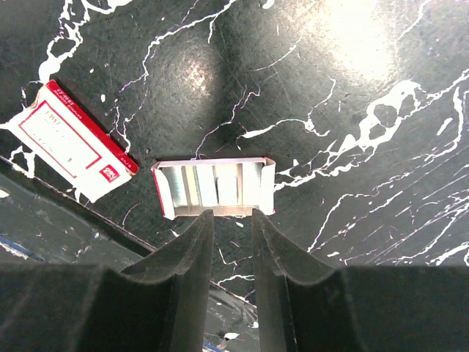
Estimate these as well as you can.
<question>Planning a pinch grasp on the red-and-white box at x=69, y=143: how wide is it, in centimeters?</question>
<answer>4.1 cm.</answer>
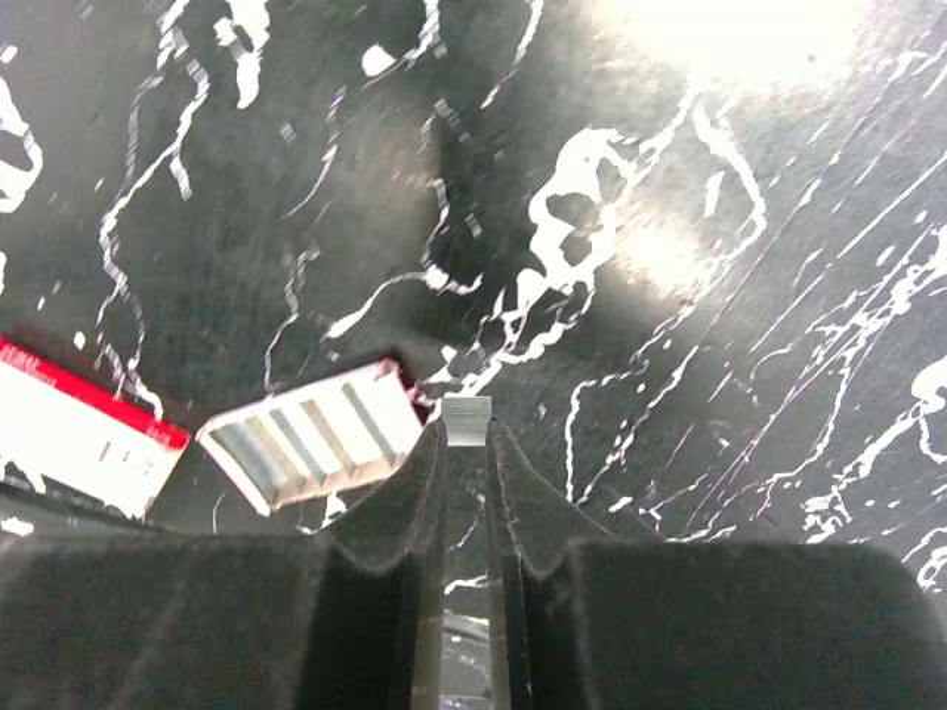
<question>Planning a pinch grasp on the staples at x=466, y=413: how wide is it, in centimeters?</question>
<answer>1.2 cm.</answer>
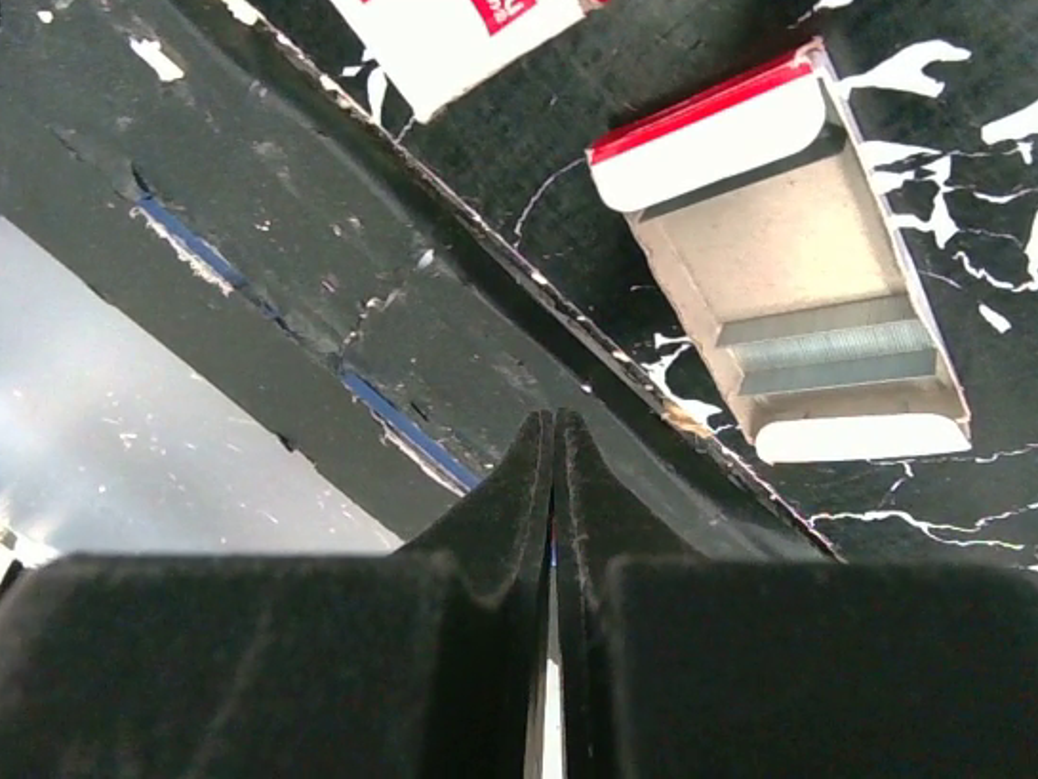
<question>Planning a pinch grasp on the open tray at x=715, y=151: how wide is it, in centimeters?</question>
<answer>4.0 cm.</answer>
